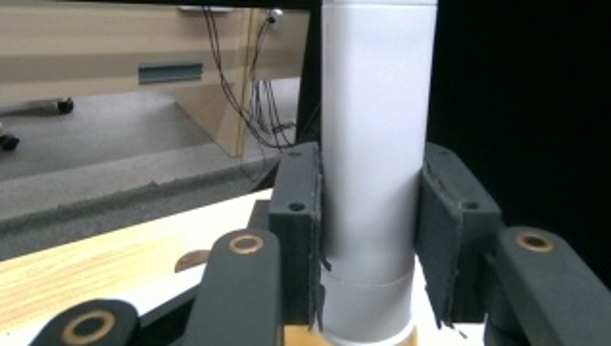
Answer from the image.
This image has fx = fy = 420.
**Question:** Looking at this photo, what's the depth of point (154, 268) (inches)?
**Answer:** around 15.4in

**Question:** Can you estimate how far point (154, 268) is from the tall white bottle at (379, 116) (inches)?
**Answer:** around 14.1in

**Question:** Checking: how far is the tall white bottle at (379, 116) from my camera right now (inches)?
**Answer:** around 3.3in

